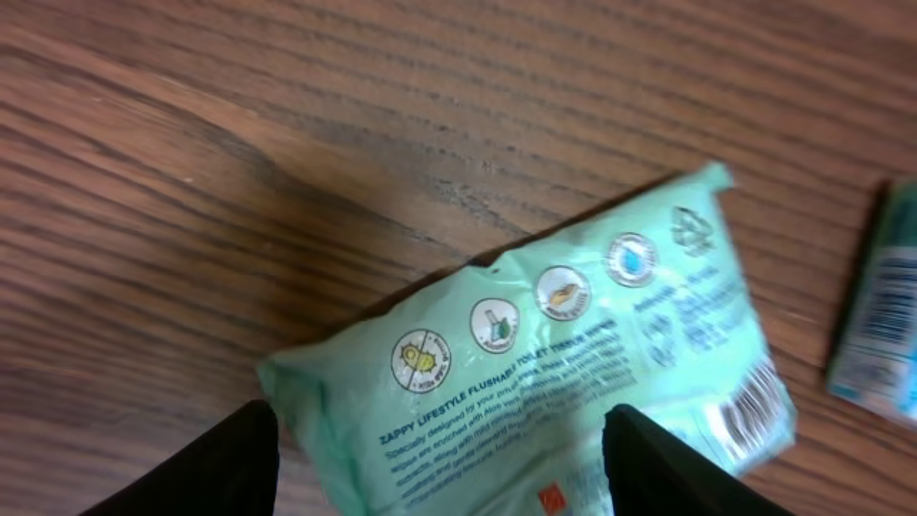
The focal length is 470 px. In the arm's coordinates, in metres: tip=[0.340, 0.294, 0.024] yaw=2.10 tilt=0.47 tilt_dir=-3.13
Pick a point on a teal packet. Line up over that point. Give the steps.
Teal packet: at (444, 406)
Where the gripper would land: (445, 413)
Error right in the picture ~ 0.000 m
Error up in the picture ~ 0.002 m
Picture right, in the arm's axes = (cos(yaw), sin(yaw)) = (cos(2.10), sin(2.10)) = (-0.505, 0.863)
Picture up, in the arm's axes = (-sin(yaw), cos(yaw)) = (-0.863, -0.505)
Move = error right * picture right + error up * picture up = 0.000 * (-0.505, 0.863) + 0.002 * (-0.863, -0.505) = (-0.002, -0.001) m
Goal = tip + move = (0.340, 0.294) + (-0.002, -0.001) = (0.338, 0.293) m
Distance to move = sqrt((-0.002)**2 + (-0.001)**2) = 0.002 m
Lined up to begin with (within 0.02 m)? 0.002 < 0.02, so yes
